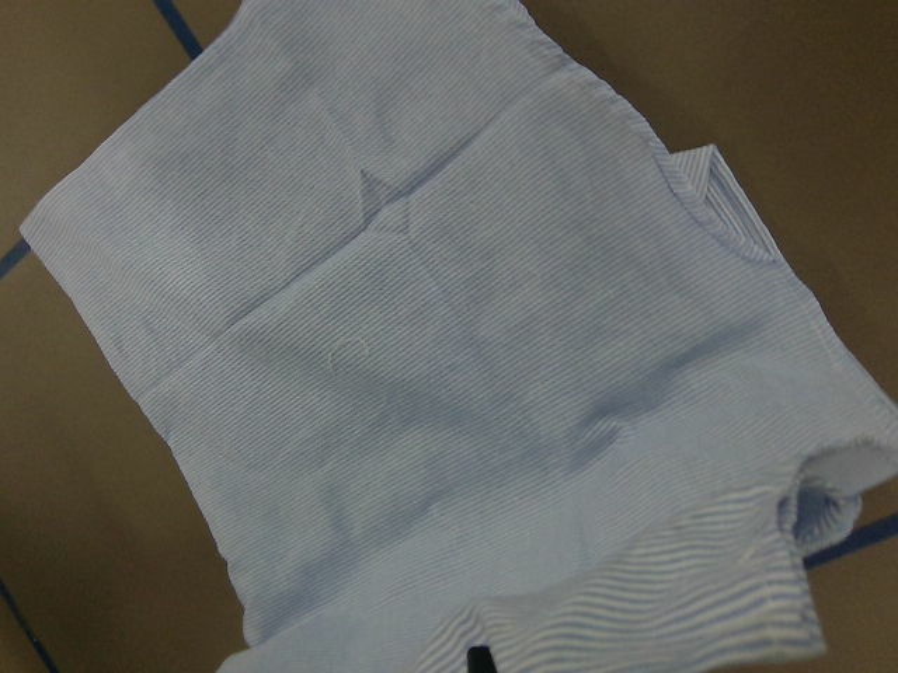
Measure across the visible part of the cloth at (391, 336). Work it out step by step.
Real span ≈ 42.4 cm
Edge pixels: (96, 336), (835, 336)
Span in pixels = 835 - 96 = 739 px
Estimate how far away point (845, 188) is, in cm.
28.7
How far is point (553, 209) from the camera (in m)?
0.32
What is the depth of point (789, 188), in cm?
29.2
